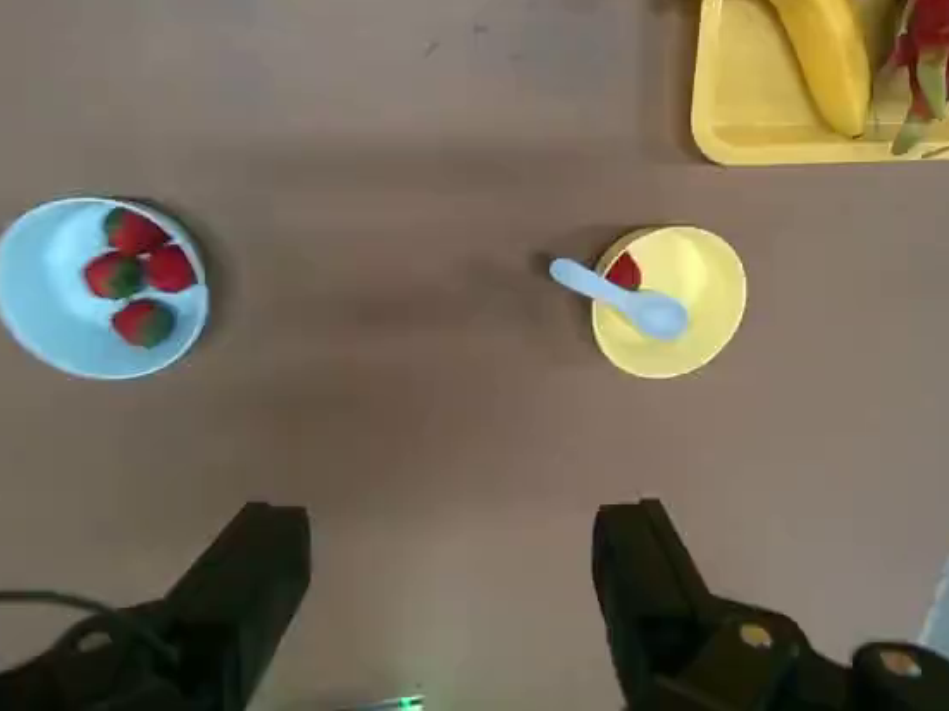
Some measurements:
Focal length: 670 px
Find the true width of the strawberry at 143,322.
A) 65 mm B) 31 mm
B) 31 mm
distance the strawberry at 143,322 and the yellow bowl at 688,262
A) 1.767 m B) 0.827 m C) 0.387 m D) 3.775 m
C) 0.387 m
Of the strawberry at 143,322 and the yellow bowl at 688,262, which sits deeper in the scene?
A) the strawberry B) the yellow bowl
B) the yellow bowl
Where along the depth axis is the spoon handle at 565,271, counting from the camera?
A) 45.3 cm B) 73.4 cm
A) 45.3 cm
